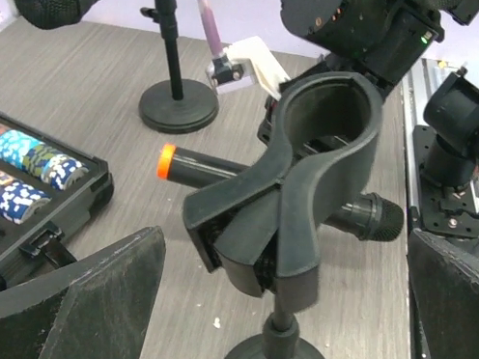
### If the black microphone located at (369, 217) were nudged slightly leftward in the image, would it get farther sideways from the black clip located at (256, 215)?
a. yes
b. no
b.

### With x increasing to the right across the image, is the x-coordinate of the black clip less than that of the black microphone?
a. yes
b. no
a.

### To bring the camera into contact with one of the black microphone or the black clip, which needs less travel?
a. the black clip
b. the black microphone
a.

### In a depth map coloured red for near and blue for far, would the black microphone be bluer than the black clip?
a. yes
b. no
a.

